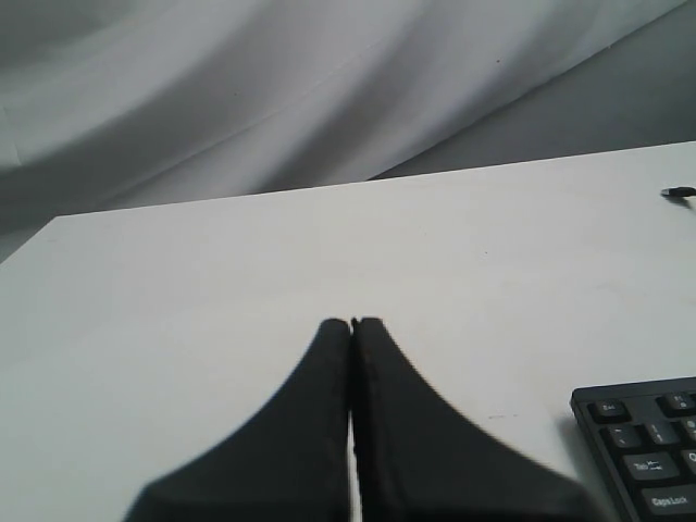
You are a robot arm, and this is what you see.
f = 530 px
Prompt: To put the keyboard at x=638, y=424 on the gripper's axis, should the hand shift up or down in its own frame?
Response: down

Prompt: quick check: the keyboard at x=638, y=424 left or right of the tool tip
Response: right

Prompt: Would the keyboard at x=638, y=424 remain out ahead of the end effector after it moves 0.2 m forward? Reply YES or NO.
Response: NO

